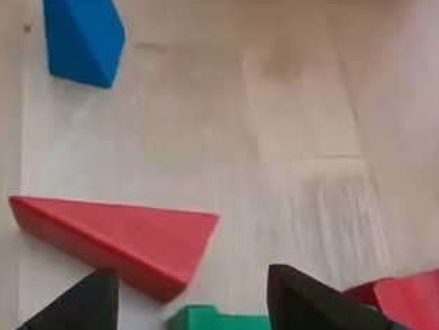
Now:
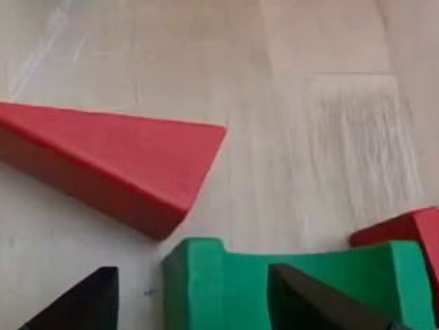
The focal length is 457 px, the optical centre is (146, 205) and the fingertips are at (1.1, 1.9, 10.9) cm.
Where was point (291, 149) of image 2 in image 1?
[276, 223]
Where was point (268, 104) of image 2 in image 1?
[256, 184]
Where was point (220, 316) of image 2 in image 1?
out of view
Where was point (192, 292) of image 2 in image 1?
out of view
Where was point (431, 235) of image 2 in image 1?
[387, 302]
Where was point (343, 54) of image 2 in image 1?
[319, 140]
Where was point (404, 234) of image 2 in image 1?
[367, 300]
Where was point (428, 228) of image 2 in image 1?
[385, 296]
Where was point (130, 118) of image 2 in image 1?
[142, 208]
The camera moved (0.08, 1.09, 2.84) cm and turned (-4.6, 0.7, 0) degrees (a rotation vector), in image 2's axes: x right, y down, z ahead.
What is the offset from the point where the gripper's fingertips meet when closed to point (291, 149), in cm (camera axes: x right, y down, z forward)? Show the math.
Match in image 1: (276, 223)
Lens distortion: small
With the camera's turn undone = (276, 223) rotated by (4.6, -0.7, 0) degrees = (270, 186)
Parallax in y = 186 - 149 = 37 px
Pixels from centre = 186 - 205 = -19 px
Depth = (focal length * move down - pixels from centre * move ahead) / parallax = (457 * 1.09 - (-19) * 2.84) / 37 = (498.13 - (-53.96)) / 37 = 552.09 / 37 = 14.9 cm
Right of the camera = (x - centre x) * depth / focal length = (291 - 146) * 14.9 / 457 = 4.7 cm
Down from the camera = (y - centre y) * depth / focal length = (149 - 205) * 14.9 / 457 = -1.8 cm
From the fingertips = (right, down, depth) - fingertips = (4.7, -1.8, 14.9) - (1.1, 1.9, 10.9) = (3.6, -3.7, 4.0) cm
If I closed now, would that point be between the fingertips? no
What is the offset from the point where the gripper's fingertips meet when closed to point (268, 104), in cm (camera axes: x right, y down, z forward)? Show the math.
Match in image 1: (256, 184)
Lens distortion: small
With the camera's turn undone = (256, 184) rotated by (4.6, -0.7, 0) degrees = (251, 147)
Parallax in y = 147 - 104 = 43 px
Pixels from centre = 147 - 205 = -58 px
Depth = (focal length * move down - pixels from centre * move ahead) / parallax = (457 * 1.09 - (-58) * 2.84) / 43 = (498.13 - (-164.72)) / 43 = 662.85 / 43 = 15.4 cm
Right of the camera = (x - centre x) * depth / focal length = (268 - 146) * 15.4 / 457 = 4.1 cm
Down from the camera = (y - centre y) * depth / focal length = (104 - 205) * 15.4 / 457 = -3.4 cm
From the fingertips = (right, down, depth) - fingertips = (4.1, -3.4, 15.4) - (1.1, 1.9, 10.9) = (3.0, -5.3, 4.5) cm
If I closed now, would that point be between the fingertips? no
